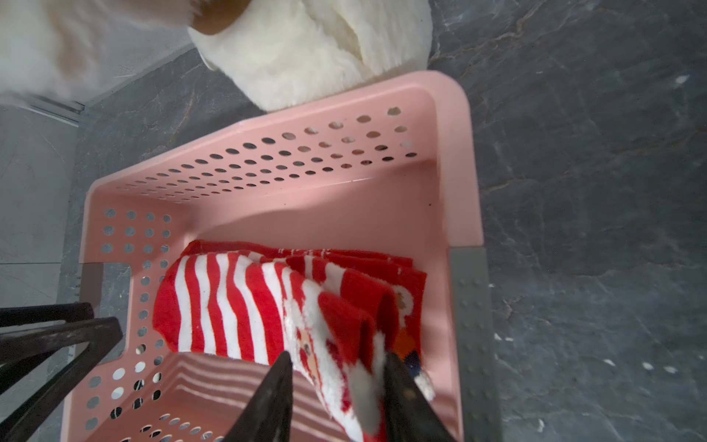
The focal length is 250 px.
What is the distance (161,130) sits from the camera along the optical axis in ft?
1.066

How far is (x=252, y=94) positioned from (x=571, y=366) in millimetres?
213

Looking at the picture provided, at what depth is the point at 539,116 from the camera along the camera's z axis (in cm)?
14.7

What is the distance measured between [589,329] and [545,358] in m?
0.025

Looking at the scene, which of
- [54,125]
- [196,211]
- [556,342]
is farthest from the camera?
[54,125]

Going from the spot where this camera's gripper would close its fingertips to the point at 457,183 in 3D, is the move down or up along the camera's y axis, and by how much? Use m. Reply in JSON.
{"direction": "up", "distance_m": 0.063}

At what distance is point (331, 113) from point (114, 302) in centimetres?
39.7

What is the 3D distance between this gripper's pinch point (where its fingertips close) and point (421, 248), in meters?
0.094

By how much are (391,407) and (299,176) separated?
0.493 ft

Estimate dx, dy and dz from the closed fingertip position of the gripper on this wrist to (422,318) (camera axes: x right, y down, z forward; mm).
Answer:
(52, 8, 64)

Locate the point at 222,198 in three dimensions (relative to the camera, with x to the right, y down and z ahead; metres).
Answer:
(-0.115, -0.021, 0.242)

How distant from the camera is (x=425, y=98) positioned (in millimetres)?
100

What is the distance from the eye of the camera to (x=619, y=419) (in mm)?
121

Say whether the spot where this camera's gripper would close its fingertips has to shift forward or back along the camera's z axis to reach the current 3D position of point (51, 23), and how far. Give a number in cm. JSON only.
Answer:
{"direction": "back", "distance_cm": 4.5}

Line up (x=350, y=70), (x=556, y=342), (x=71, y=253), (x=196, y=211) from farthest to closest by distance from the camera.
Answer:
(x=71, y=253)
(x=196, y=211)
(x=556, y=342)
(x=350, y=70)

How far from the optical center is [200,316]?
202 millimetres

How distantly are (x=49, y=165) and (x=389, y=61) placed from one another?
0.695 meters

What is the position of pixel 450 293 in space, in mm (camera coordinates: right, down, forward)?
(38, 23, 86)

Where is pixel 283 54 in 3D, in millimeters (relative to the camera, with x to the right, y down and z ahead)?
(-25, -67, 107)

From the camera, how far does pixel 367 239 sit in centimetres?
18.1

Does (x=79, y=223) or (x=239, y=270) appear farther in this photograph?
(x=79, y=223)

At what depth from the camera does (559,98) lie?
0.473 ft

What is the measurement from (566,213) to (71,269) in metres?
0.623

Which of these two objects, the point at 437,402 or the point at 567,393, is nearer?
the point at 437,402

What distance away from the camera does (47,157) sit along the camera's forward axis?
479 millimetres

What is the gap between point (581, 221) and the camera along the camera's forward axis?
0.440 feet

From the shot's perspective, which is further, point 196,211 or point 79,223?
point 79,223
